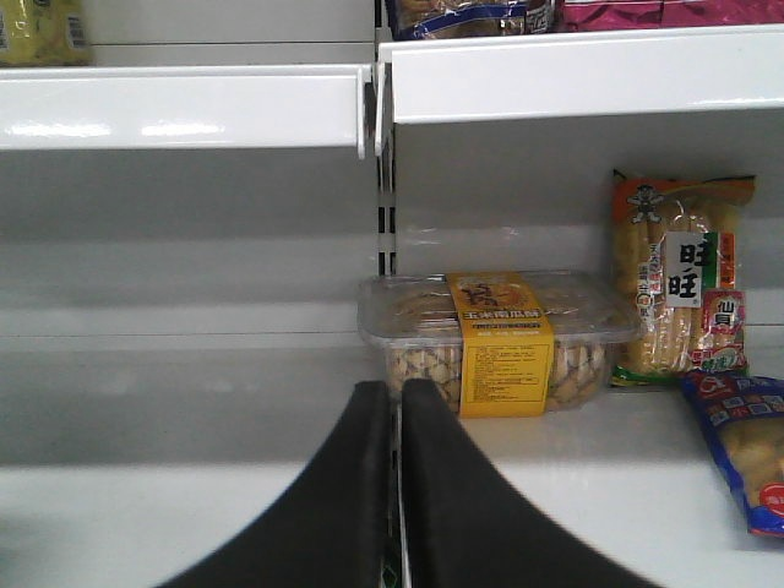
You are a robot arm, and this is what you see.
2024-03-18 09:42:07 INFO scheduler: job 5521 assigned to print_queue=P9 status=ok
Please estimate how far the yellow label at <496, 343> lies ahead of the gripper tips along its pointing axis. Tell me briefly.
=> Still 33.2 cm.
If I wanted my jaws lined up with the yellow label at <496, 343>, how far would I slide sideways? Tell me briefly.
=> Probably 8.8 cm right.
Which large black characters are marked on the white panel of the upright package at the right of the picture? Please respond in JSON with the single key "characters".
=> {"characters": "旺旺"}
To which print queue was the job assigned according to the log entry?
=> The job was assigned to print queue P9.
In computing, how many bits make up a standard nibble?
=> Four bits
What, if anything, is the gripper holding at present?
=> Nothing
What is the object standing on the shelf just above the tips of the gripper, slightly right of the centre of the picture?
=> A clear plastic tub of snacks
